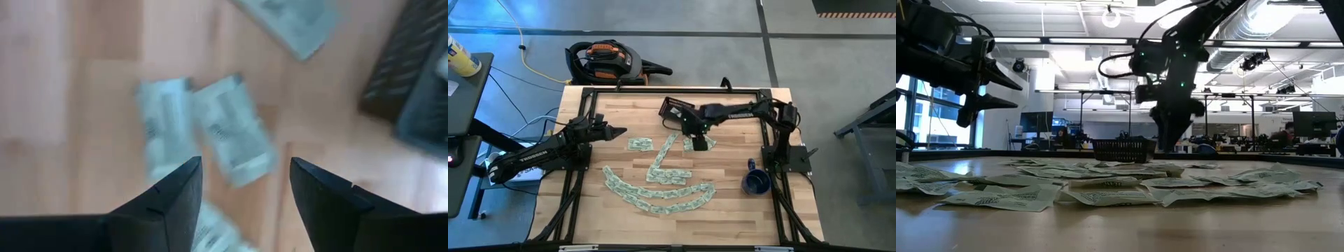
> The gripper needs to line up with the bin at column 409, row 63; what side-to-side move does that take in cm? Round it.
right: 7 centimetres
> Please tell me how far I should go up or down in the end effector's frame to center on the bin at column 409, row 63. [cm] Round it.
up: 5 centimetres
> From the camera, how far is the bin at column 409, row 63 in cm? Round it.
10 centimetres
